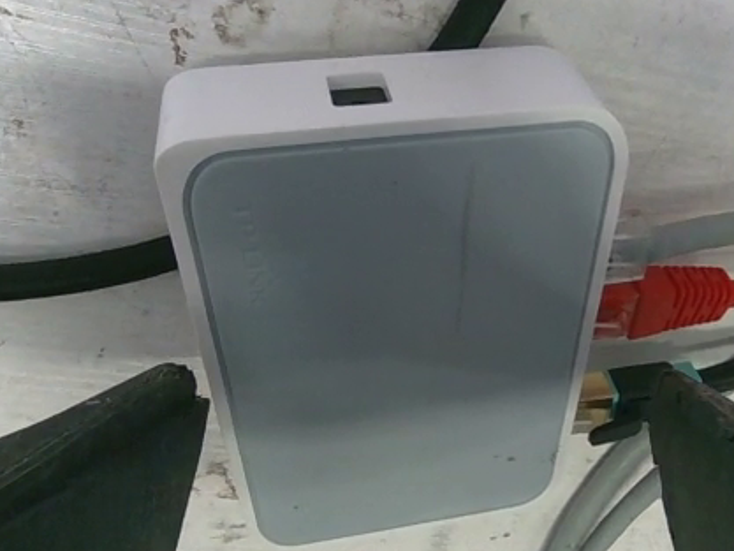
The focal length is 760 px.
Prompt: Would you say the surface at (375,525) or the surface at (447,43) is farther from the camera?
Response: surface at (375,525)

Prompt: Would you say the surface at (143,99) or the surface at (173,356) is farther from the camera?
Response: surface at (173,356)

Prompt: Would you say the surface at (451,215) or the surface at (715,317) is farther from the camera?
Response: surface at (715,317)

